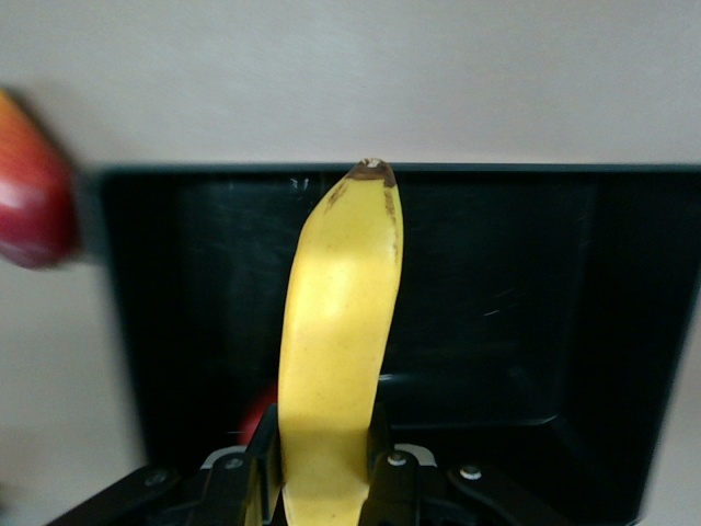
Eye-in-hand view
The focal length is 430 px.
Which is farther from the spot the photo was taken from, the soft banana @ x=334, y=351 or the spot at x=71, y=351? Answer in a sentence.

Of the two, the soft banana @ x=334, y=351 and the spot at x=71, y=351, the farther is the spot at x=71, y=351.

